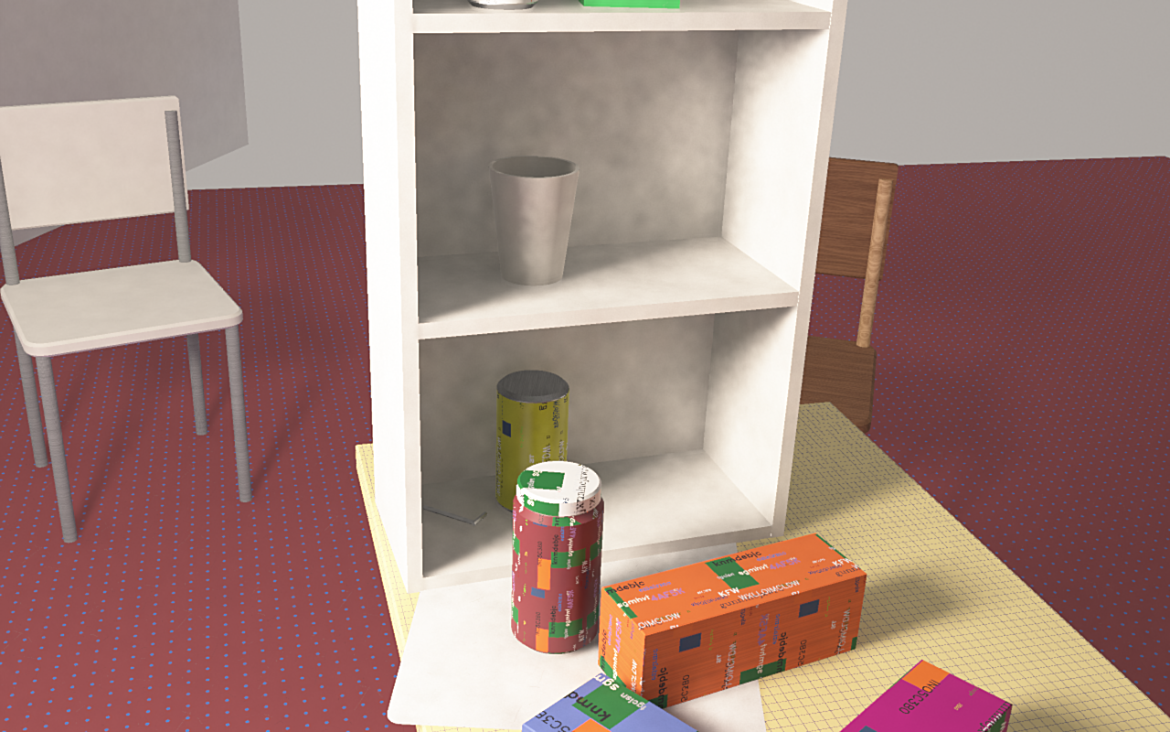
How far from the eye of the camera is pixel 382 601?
8.009 ft

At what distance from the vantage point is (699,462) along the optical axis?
1233 millimetres

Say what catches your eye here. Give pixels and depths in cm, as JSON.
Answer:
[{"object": "box", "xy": [729, 619], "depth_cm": 89.5}, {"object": "jar", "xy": [557, 556], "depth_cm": 91.1}]

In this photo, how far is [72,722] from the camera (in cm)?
208.0

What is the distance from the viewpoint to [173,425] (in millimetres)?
3121

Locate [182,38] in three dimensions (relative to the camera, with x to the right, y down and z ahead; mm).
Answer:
(-1738, -1411, 5232)

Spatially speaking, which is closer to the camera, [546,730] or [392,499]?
[546,730]

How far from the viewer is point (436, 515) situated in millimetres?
1117

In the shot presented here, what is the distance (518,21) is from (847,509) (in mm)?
585

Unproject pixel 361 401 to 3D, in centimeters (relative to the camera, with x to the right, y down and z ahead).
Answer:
(-60.8, 9.6, 329.5)

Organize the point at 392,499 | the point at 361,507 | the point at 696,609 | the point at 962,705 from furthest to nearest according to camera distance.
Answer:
the point at 361,507 → the point at 392,499 → the point at 696,609 → the point at 962,705

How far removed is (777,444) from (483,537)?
278 millimetres

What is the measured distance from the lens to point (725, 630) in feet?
2.942

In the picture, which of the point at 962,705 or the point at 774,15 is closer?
the point at 962,705

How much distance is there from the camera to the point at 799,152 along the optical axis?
1.009 m

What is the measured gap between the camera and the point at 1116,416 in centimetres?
338.9

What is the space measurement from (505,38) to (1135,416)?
9.491 ft

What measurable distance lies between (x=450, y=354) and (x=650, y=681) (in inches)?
15.09
